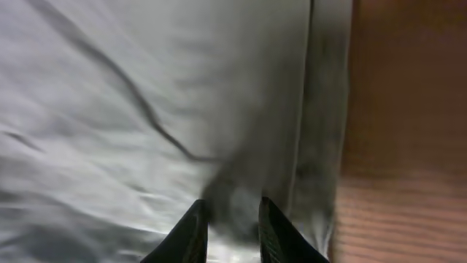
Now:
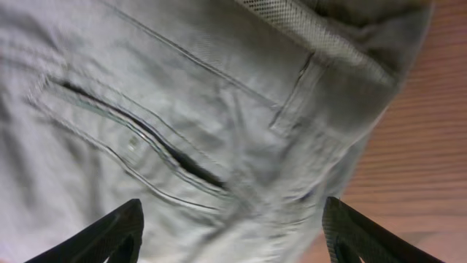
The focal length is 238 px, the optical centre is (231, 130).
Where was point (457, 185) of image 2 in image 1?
out of view
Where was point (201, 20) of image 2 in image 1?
out of view
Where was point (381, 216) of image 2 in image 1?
out of view
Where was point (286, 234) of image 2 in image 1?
out of view
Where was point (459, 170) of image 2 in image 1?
out of view
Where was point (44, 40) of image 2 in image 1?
out of view
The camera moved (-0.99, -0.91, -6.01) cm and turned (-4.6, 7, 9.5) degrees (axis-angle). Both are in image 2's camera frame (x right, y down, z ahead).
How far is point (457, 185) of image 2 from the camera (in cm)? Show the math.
Match in image 1: out of view, so can't triangulate
Estimated depth ≈ 17.4 cm
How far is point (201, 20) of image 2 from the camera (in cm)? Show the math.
Match in image 1: out of view, so can't triangulate
Estimated depth ≈ 14.8 cm
